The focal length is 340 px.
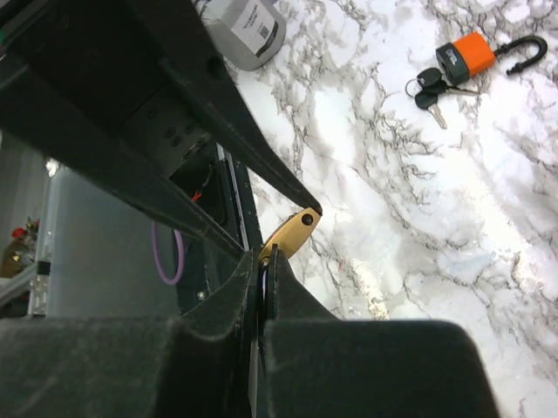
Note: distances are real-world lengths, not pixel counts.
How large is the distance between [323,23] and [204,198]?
1.029ft

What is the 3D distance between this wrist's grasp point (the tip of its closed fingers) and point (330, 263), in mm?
245

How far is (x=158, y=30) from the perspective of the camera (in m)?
0.116

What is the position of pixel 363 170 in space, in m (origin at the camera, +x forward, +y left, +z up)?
(0.394, -0.094, 0.047)

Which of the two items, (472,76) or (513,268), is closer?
(513,268)

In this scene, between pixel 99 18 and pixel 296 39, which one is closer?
pixel 99 18

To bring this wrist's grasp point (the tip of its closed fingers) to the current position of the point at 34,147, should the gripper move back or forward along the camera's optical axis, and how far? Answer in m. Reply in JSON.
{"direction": "back", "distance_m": 0.039}

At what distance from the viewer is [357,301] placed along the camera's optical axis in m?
0.353

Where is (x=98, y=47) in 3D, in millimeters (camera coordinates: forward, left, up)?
(120, 65, 58)

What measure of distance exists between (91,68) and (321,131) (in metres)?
0.347

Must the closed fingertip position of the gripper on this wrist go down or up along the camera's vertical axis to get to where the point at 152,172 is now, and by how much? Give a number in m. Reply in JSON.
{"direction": "up", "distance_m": 0.034}

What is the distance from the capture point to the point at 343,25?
0.477m

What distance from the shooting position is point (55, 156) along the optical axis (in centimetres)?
11.4

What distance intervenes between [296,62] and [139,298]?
1.441 feet

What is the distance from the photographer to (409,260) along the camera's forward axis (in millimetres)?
337

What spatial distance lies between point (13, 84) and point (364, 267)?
1.062ft

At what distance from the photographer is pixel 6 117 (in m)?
0.102

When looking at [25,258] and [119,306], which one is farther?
[25,258]

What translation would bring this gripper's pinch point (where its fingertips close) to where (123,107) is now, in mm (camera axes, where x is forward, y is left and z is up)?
(-7, 60, 63)

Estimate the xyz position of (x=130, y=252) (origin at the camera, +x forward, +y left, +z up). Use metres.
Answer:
(0.594, 0.263, -0.072)

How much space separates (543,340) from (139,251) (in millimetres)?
549

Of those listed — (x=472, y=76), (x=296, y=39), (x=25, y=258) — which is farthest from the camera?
(x=25, y=258)

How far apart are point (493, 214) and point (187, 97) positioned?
0.286m

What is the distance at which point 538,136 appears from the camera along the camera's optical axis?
30.6 centimetres

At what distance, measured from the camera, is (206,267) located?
481 millimetres

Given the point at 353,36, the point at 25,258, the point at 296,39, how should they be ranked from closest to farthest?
the point at 353,36 → the point at 296,39 → the point at 25,258

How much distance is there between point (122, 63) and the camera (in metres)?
0.130
